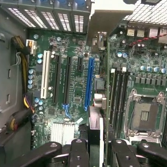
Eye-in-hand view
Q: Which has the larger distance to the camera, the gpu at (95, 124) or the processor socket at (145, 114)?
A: the processor socket
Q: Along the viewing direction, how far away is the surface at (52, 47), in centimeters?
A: roughly 28.0 cm
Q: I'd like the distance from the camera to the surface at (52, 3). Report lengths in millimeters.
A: roughly 170 mm
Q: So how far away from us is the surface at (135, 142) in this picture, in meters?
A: roughly 0.293 m
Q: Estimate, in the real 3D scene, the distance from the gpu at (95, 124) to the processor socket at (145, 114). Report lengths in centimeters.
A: roughly 20.3 cm
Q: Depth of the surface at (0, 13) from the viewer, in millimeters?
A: roughly 188 mm
